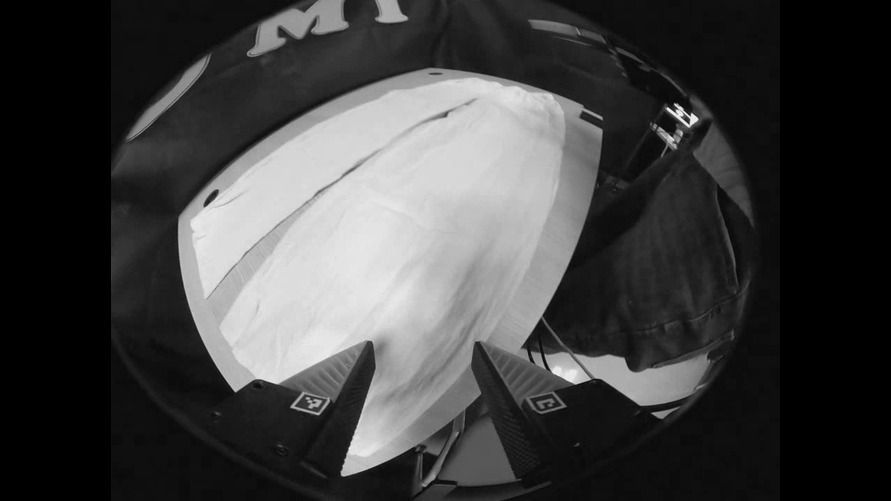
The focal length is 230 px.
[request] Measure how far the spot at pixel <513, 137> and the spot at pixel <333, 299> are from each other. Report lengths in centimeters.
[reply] 33.0 centimeters
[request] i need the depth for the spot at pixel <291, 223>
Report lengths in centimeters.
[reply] 21.4 centimeters
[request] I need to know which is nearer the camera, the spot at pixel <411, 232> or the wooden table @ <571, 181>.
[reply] The spot at pixel <411, 232>
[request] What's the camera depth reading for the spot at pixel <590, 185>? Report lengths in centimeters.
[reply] 25.0 centimeters
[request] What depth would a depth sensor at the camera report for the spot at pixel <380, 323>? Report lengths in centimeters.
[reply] 16.8 centimeters
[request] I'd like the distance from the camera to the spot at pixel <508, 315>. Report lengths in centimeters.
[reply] 17.2 centimeters
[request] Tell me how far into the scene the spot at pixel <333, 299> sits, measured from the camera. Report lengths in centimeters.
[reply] 17.7 centimeters
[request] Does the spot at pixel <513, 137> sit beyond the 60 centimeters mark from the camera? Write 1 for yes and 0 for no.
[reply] 0
